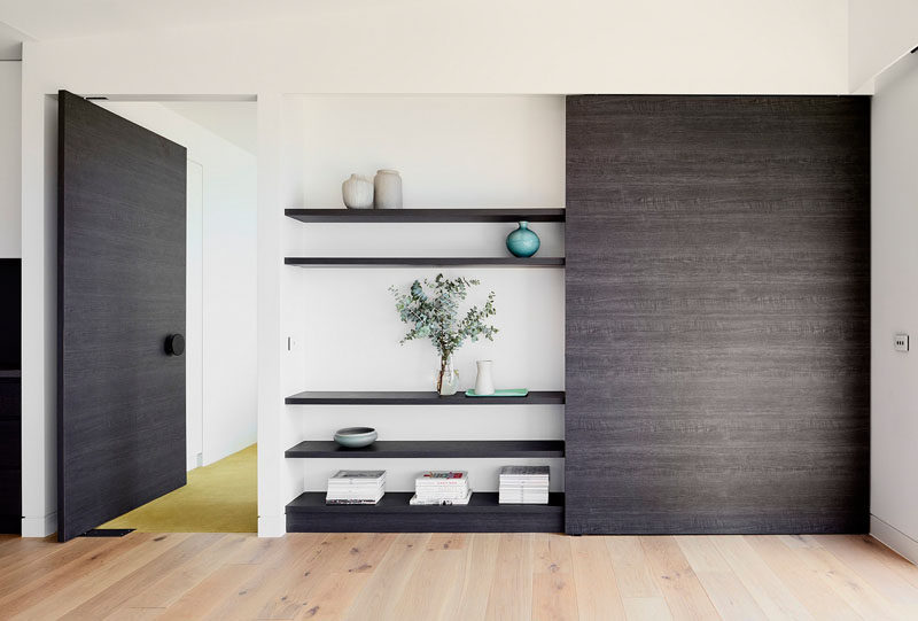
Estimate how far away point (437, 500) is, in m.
3.539
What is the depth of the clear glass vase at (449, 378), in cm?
361.3
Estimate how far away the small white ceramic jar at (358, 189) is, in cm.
356.6
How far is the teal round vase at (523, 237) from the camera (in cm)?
354.9
